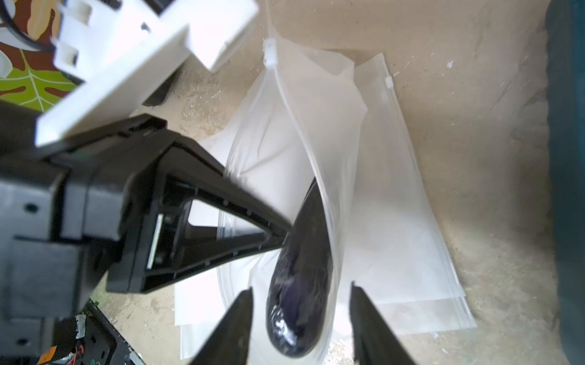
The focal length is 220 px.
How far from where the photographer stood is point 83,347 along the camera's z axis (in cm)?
37.8

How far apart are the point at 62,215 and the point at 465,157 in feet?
0.927

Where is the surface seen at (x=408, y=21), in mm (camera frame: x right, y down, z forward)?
(143, -186, 261)

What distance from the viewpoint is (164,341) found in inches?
12.85

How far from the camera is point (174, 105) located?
0.417m

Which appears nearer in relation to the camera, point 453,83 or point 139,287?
point 139,287

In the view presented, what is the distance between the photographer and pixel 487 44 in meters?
0.222

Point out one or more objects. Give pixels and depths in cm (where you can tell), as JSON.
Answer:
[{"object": "zip-top bag", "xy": [293, 118]}, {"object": "dark purple eggplant", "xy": [293, 320], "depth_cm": 10.7}]

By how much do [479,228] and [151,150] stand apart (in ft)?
0.856

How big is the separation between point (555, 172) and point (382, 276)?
16.8 cm

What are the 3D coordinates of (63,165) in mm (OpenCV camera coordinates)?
(-69, -5, 68)

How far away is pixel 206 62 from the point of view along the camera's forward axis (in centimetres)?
9.0

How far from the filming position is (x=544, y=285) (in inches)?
6.92

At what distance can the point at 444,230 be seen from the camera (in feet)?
0.692

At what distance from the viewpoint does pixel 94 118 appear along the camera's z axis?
89 mm

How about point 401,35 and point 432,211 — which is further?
point 401,35

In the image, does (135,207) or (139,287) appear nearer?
(135,207)
